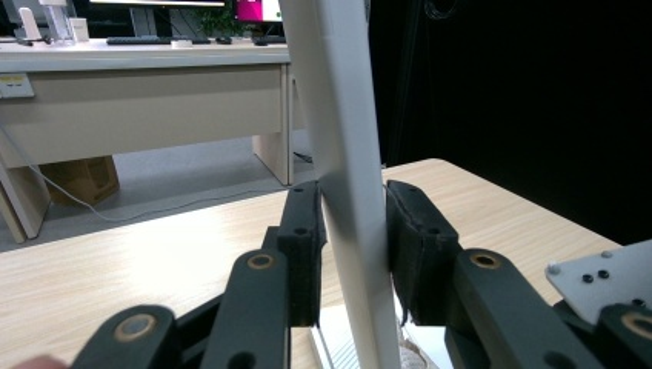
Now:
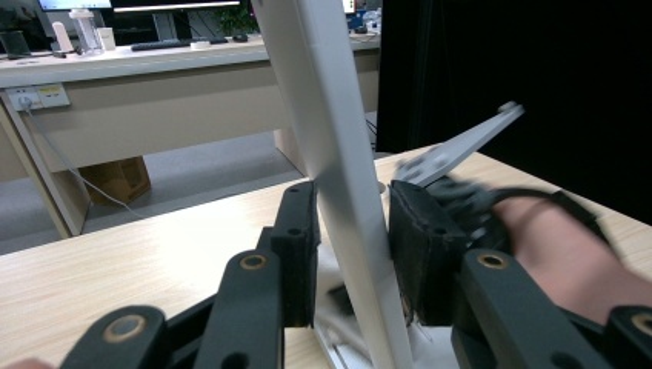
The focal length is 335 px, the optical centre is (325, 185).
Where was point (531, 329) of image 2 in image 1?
on the gripper
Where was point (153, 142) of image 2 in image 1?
[124, 141]
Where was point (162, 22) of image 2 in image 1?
[139, 17]
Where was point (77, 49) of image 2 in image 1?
[46, 38]
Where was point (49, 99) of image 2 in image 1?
[11, 89]
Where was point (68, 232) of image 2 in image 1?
[23, 234]
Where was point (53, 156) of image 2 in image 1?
[10, 150]
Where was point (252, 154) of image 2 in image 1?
[229, 159]
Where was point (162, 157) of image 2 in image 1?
[133, 157]
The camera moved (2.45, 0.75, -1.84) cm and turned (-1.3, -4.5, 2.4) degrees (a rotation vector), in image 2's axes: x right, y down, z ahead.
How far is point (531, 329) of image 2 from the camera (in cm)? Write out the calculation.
Same point in image 1: it moves with the camera, so can't triangulate
Estimated depth ≈ 5.2 cm
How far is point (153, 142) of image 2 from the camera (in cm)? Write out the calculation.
Same point in image 1: (124, 141)
Lens distortion: small
Without the rotation = (124, 141) rotated by (1.3, 4.5, -2.4) degrees = (156, 143)
Shift in x = 156 − 153 = 3 px, too small to triangulate
Estimated depth ≈ 150.7 cm
